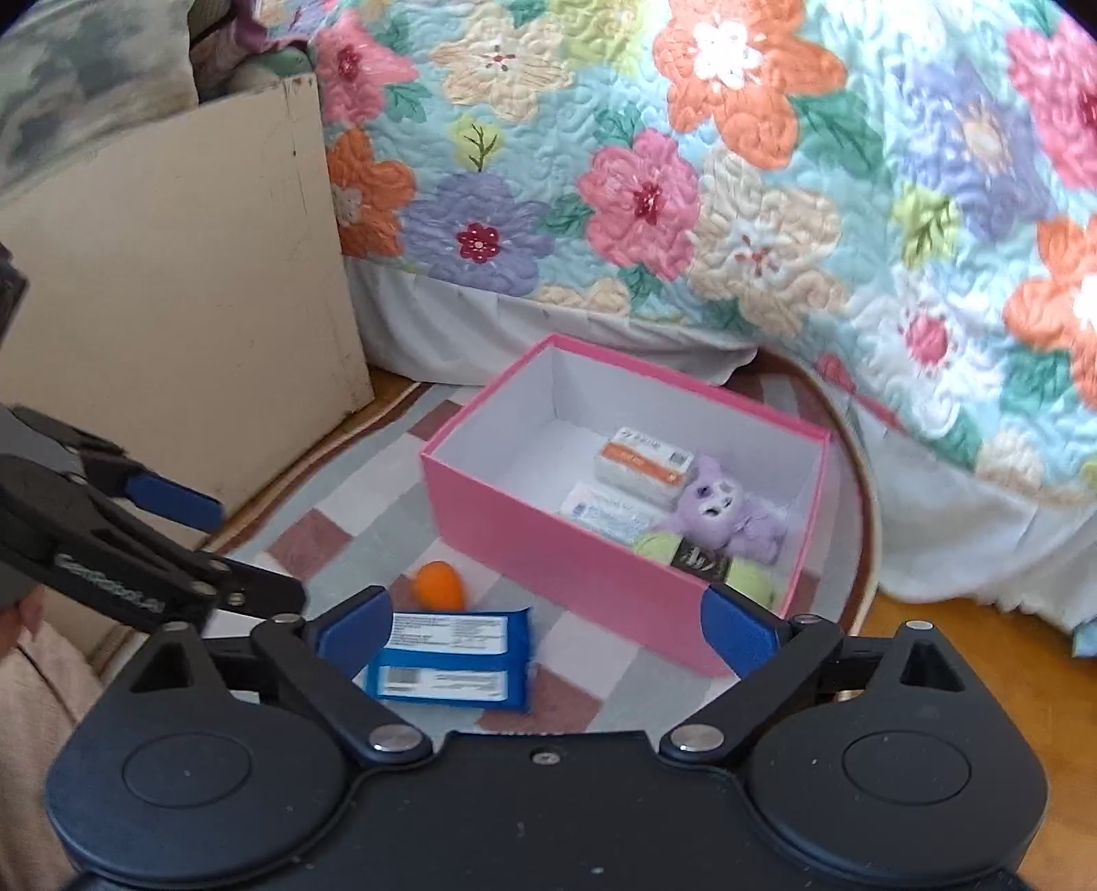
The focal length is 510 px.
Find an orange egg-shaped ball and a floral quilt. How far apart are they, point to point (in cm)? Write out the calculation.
Orange egg-shaped ball: pixel (439, 589), depth: about 38.4 cm
Floral quilt: pixel (862, 187), depth: about 27.9 cm
Difference across the image: about 43.7 cm
Depth difference = 38.4 - 27.9 = 10.5 cm
Distance = sqrt(difference across the image^2 + depth difference^2) = sqrt(43.7^2 + 10.5^2) = 44.9 cm
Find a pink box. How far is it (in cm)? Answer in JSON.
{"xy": [500, 468], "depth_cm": 50.2}
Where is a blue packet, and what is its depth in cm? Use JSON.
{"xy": [436, 657], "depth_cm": 35.2}
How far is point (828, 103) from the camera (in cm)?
25.0
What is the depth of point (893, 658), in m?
0.07
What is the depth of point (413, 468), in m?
0.52
